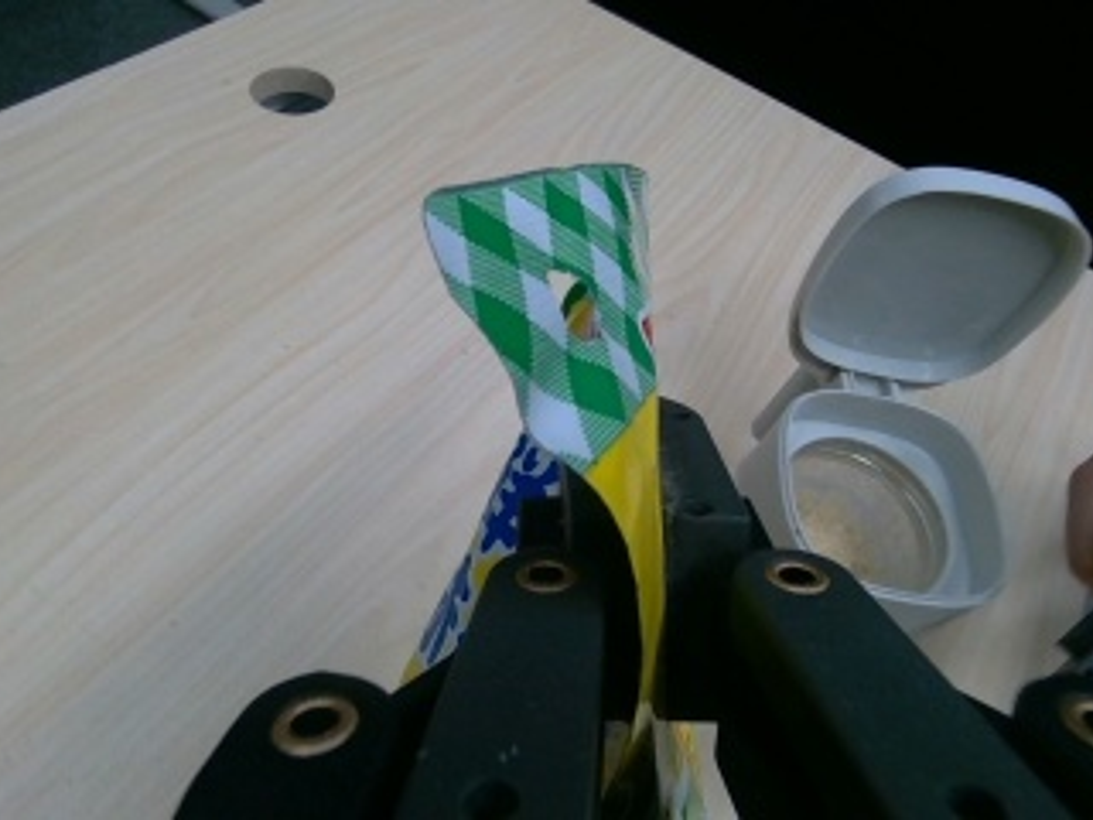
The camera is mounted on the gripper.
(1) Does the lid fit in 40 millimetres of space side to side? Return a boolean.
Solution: False
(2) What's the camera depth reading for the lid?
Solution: Roughly 228 millimetres from the viewpoint.
